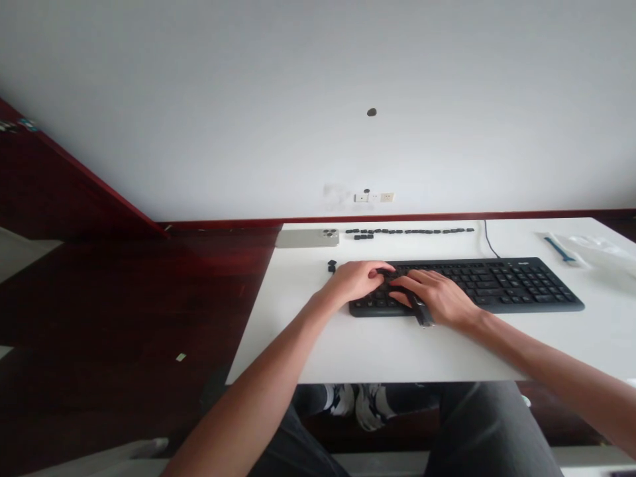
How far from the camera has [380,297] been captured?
14.74 inches

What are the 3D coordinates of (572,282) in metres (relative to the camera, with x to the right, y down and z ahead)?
(0.523, 0.121, 0.354)

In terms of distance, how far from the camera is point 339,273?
36.3 cm

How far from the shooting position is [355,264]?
1.200 feet

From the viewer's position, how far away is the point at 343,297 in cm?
31.9

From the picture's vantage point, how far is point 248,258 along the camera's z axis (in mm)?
1649

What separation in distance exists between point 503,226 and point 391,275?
40.4 cm

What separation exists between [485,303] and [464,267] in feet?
0.316

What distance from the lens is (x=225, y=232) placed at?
1.868m

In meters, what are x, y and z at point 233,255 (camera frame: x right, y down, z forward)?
(-0.627, 0.170, 1.668)

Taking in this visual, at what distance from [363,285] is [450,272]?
0.205 m

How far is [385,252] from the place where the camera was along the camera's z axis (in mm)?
479

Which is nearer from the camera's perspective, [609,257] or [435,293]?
[435,293]

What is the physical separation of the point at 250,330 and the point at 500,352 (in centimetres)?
39.8

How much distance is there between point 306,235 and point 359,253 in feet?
0.512

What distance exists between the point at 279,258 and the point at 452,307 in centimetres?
37.7

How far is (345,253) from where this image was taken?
1.612 ft

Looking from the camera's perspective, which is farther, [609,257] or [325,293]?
[609,257]

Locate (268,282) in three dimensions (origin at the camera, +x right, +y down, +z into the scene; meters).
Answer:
(-0.101, 0.124, 0.452)

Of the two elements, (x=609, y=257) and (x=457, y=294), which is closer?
(x=457, y=294)

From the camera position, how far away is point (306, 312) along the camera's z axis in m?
0.314
